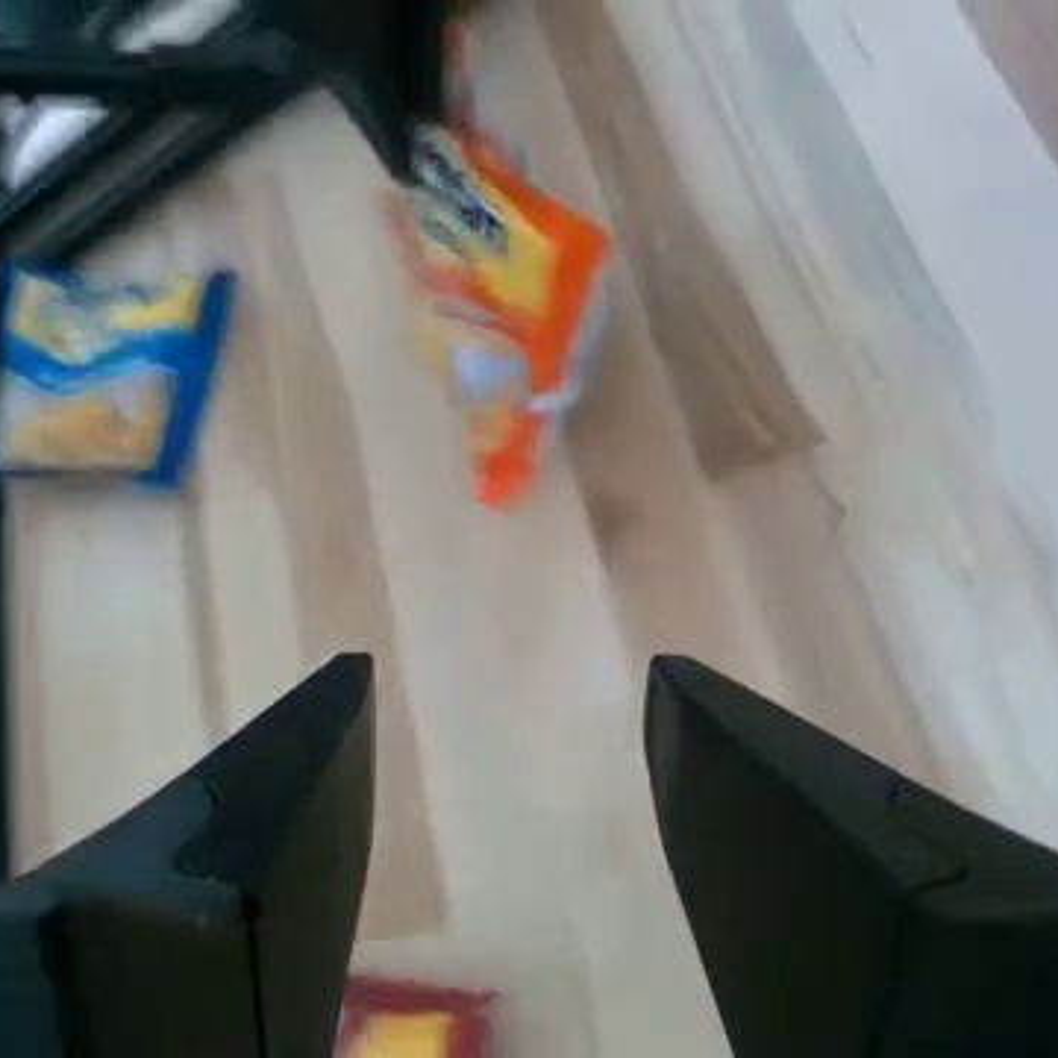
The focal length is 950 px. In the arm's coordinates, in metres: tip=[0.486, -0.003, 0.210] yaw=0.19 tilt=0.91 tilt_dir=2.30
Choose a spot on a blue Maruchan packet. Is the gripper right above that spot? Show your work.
Blue Maruchan packet: at (104, 342)
Going straight down, the gripper lands at: (862, 828)
Offset right in the picture ≈ -0.302 m
Offset up in the picture ≈ 0.239 m
Picture right, in the arm's axes = (cos(yaw), sin(yaw)) = (cos(0.19), sin(0.19)) = (0.982, 0.189)
Picture up, in the arm's axes = (-sin(yaw), cos(yaw)) = (-0.189, 0.982)
Move = offset right × picture right + offset up × picture up = -0.302 × (0.982, 0.189) + 0.239 × (-0.189, 0.982) = (-0.342, 0.178) m
New position = tip + move = (0.486, -0.003) + (-0.342, 0.178) = (0.144, 0.175) m
Distance to move = √((-0.342)² + 0.178²) = 0.386 m
Lined up (within 0.02 m)? 0.386 ≥ 0.02, so no
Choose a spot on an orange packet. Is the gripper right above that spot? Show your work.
Orange packet: at (504, 251)
Going straight down, the gripper lands at: (862, 828)
Offset right in the picture ≈ -0.055 m
Offset up in the picture ≈ 0.157 m
Picture right, in the arm's axes = (cos(yaw), sin(yaw)) = (cos(0.19), sin(0.19)) = (0.982, 0.189)
Picture up, in the arm's axes = (-sin(yaw), cos(yaw)) = (-0.189, 0.982)
Move = offset right × picture right + offset up × picture up = -0.055 × (0.982, 0.189) + 0.157 × (-0.189, 0.982) = (-0.084, 0.144) m
New position = tip + move = (0.486, -0.003) + (-0.084, 0.144) = (0.402, 0.141) m
Distance to move = √((-0.084)² + 0.144²) = 0.167 m
Lined up (within 0.02 m)? 0.167 ≥ 0.02, so no
